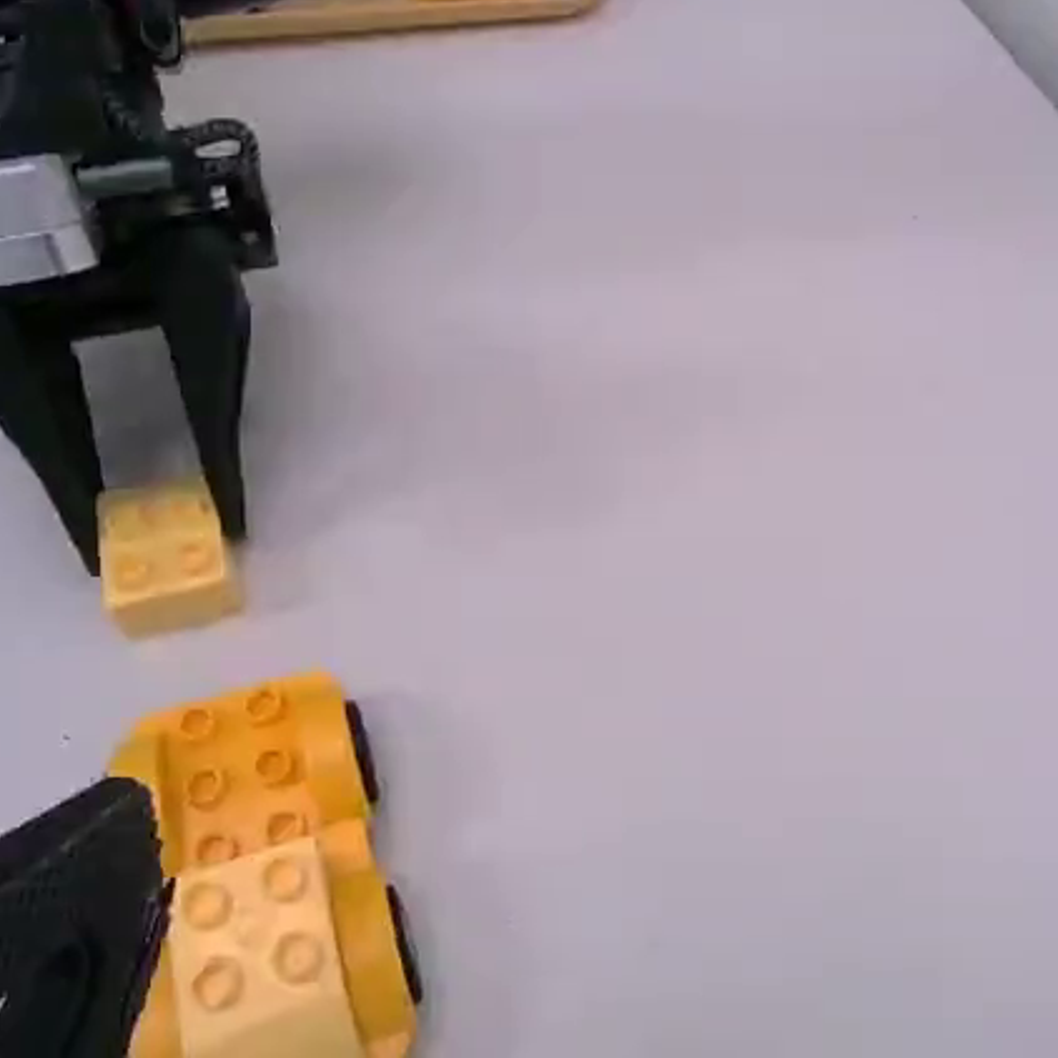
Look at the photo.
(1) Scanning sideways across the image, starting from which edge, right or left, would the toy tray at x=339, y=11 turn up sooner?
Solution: left
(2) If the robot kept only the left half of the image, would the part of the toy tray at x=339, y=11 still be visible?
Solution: yes
